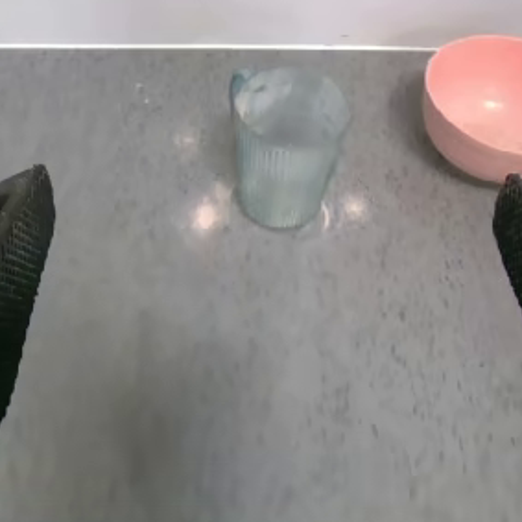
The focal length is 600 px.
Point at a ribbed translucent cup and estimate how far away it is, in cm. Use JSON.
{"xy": [292, 117], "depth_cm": 44.6}
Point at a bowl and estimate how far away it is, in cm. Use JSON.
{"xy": [517, 113], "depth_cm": 53.4}
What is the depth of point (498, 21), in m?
0.608
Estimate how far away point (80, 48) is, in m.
0.629
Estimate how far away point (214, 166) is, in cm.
53.1
